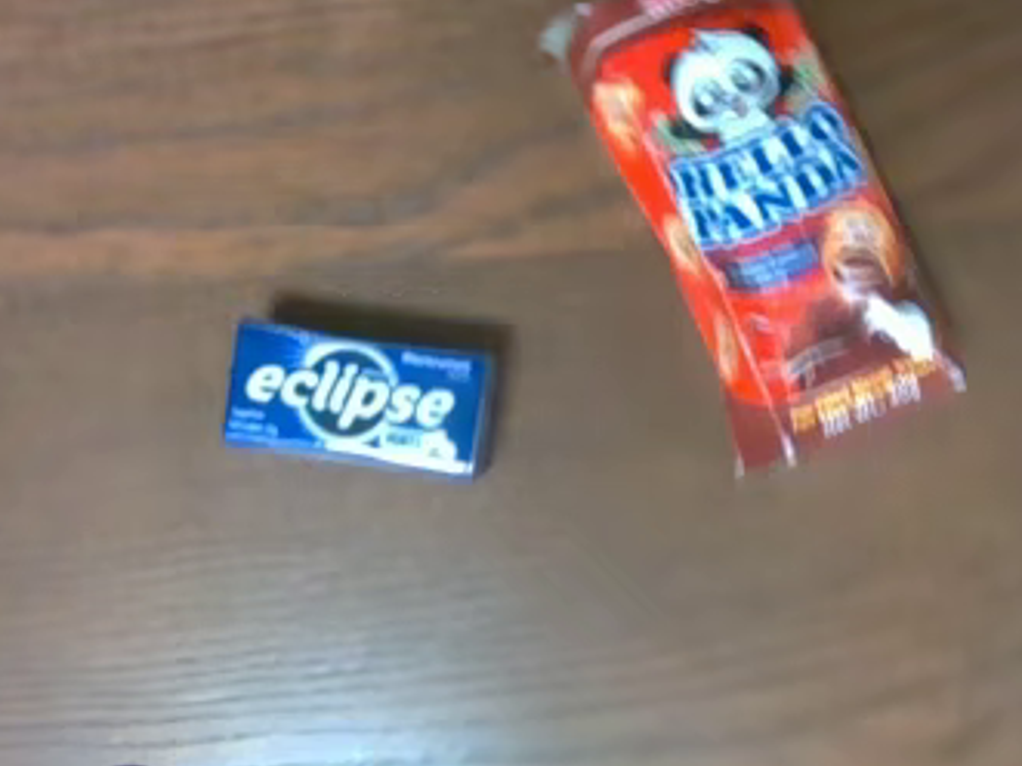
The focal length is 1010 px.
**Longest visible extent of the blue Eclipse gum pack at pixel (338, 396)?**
Approximately 3.1 inches

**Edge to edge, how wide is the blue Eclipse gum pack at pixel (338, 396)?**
Approximately 1.4 inches

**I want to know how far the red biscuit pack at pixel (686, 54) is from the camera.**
Approximately 10.9 inches

